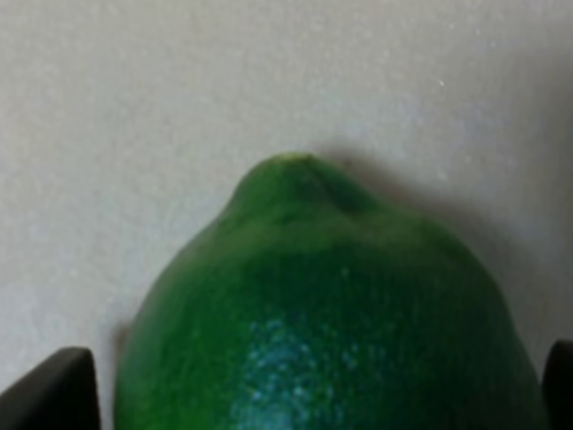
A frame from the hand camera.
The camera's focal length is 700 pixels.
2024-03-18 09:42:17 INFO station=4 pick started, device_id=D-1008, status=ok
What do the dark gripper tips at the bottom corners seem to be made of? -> Black plastic or rubber
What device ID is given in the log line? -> D-1008
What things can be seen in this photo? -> A lime, two black gripper tips, a pale surface
What's the distance from my viewpoint to the spot at (327,268), in millimetres? -> It's 76 mm away.
Quick one: depth of the lime at (331,346), in millimetres? -> 73 mm or so.
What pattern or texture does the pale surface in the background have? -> Fine speckles
Which one is more distant from the lens: the spot at (371,422) or the spot at (12,299)? -> I'd go with the spot at (12,299).
